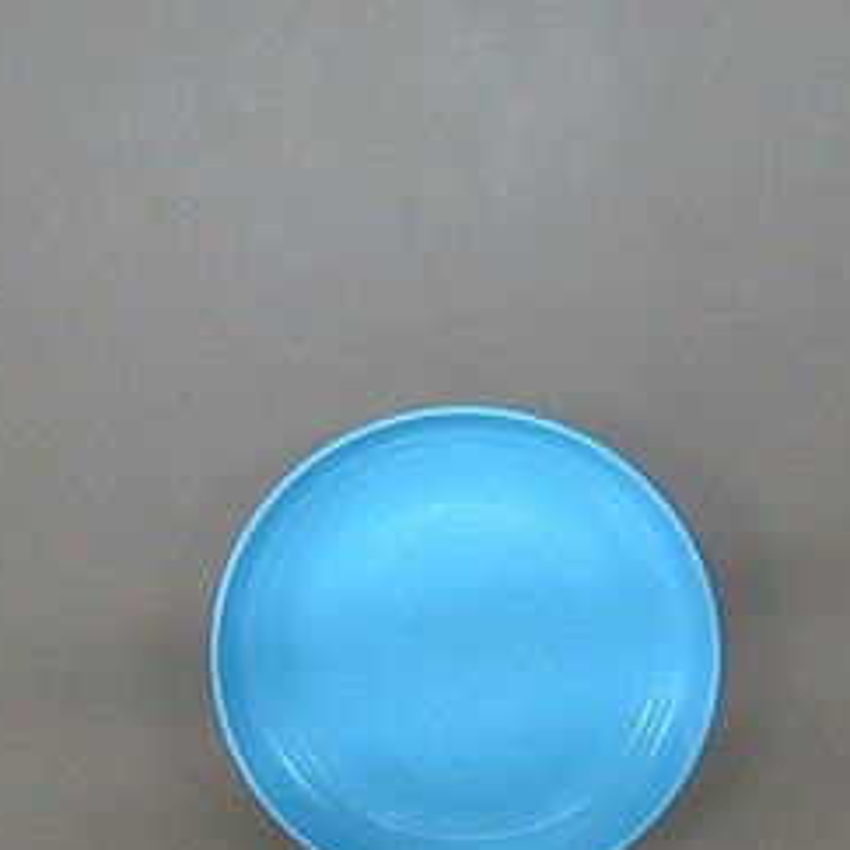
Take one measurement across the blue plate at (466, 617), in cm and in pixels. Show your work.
Actual size ≈ 19.6 cm
Edge pixels: (215, 655), (718, 655)
Apparent size = 718 - 215 = 503 px
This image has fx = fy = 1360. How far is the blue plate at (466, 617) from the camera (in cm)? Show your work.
Distance = focal length · actual size / apparent size = 1360 · 19.6 / 503 = 53.0 cm
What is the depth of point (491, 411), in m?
0.512
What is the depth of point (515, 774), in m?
0.553
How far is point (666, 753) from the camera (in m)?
0.538
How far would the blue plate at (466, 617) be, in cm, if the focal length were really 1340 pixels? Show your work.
Distance = focal length · actual size / apparent size = 1340 · 19.6 / 503 = 52.2 cm
